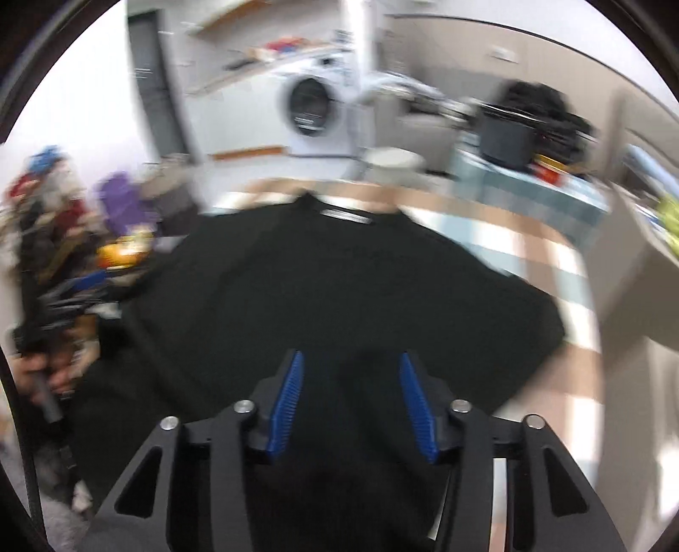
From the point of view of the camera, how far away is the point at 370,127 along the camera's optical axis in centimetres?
149.4

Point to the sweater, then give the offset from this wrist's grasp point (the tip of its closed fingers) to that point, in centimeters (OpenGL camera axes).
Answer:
[340, 288], offset (-1.3, 4.1, -16.9)

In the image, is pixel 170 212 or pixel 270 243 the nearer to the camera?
pixel 270 243

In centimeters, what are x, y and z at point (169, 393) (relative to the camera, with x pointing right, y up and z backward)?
(-19.1, -10.6, -20.9)

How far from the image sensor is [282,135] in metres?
2.094

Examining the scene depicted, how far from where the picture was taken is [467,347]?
0.233 m

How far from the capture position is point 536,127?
2.065 feet

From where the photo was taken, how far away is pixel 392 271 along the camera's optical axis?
311 millimetres

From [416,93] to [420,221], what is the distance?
158.0 centimetres

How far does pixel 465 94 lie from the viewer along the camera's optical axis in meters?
1.636

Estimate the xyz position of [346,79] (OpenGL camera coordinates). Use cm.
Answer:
(-3.1, 161.2, -148.6)

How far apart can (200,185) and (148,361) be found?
8.453 feet

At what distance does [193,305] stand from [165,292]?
0.254 ft

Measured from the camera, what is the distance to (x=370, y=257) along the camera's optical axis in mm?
330

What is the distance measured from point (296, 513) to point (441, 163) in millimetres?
1786

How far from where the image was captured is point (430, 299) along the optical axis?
0.913 feet

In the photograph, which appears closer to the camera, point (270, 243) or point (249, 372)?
point (249, 372)

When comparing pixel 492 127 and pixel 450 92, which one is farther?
pixel 450 92
